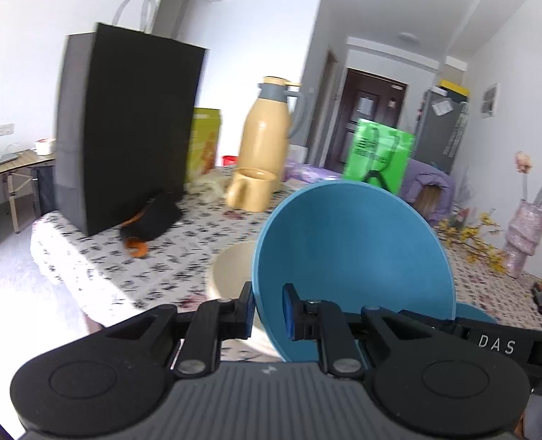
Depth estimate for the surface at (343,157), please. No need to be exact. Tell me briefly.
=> Somewhere near 5.0 m.
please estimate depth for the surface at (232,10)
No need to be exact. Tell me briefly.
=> The surface at (232,10) sits about 2.7 m away.
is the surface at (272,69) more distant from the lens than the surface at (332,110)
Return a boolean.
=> false
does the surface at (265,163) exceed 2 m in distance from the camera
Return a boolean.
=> false
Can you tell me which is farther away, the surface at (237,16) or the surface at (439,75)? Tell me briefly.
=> The surface at (439,75) is more distant.
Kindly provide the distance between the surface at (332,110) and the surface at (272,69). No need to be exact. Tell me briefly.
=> It's about 2.2 m.
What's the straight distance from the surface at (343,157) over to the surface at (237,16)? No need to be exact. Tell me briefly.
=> Around 3.3 m, point to point.
